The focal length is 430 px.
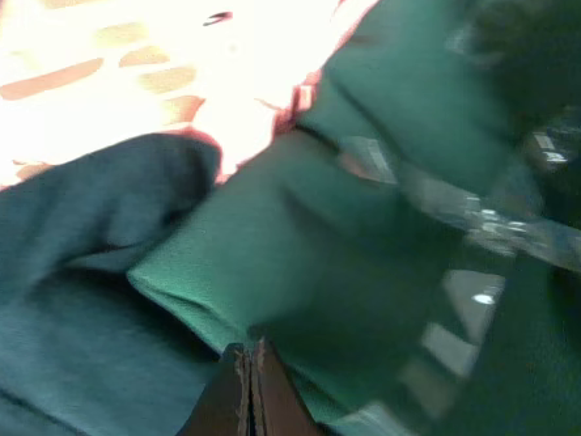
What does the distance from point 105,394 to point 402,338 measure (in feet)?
0.253

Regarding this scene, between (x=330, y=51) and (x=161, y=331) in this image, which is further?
(x=330, y=51)

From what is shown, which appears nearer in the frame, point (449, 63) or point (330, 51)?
point (449, 63)

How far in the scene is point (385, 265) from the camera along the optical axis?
116mm

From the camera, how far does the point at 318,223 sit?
0.116m

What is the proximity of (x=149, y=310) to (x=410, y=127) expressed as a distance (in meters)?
0.090

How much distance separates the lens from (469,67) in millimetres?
115

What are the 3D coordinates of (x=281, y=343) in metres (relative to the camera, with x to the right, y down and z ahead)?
(-0.002, 0.031, 0.103)

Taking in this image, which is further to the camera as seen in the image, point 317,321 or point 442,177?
point 442,177

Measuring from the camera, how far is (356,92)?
0.432 ft

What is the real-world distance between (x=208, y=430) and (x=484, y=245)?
0.317ft

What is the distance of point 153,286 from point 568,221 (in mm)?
115

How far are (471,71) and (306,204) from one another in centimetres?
5.5

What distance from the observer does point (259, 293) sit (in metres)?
0.106

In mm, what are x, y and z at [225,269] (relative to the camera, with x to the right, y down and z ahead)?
(-17, 13, 107)

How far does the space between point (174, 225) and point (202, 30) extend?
2.38 inches

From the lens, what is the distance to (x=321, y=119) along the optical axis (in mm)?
139

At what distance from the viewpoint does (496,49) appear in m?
0.111

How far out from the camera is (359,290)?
111 millimetres

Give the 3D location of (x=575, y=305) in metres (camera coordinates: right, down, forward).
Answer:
(0.073, 0.023, 0.116)

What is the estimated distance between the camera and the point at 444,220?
0.128 meters
